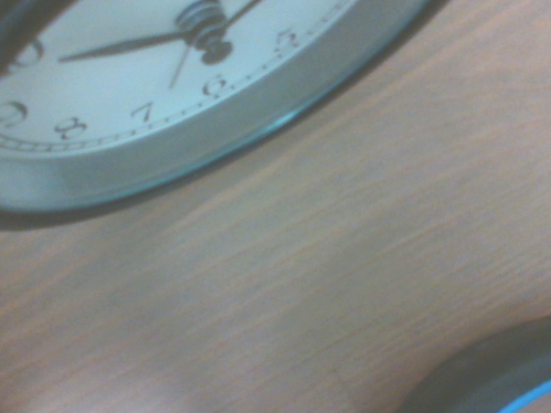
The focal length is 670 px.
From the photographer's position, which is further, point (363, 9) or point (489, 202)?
point (489, 202)

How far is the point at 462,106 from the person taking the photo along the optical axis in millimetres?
169

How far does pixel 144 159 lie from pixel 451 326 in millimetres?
86

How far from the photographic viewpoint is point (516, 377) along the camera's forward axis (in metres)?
0.133

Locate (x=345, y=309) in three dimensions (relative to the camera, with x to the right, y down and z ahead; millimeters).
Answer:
(17, 25, 164)

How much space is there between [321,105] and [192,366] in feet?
0.225

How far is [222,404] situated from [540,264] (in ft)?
0.282

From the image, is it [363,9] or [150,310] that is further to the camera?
[150,310]

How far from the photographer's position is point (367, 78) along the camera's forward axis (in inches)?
6.57

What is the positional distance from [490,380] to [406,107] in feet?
0.225

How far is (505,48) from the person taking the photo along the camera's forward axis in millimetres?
171

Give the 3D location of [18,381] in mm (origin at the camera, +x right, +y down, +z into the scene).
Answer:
(-60, 41, 155)

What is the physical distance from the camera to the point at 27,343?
0.512ft

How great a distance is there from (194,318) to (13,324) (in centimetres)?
4.2

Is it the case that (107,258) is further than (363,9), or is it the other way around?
(107,258)

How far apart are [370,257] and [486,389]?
4.3cm

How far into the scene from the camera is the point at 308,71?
0.142 m

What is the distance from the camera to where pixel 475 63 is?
17.0cm

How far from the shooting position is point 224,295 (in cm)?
16.1

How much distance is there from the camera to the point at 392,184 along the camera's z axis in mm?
166

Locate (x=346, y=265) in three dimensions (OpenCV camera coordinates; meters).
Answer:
(0.017, 0.015, 0.164)
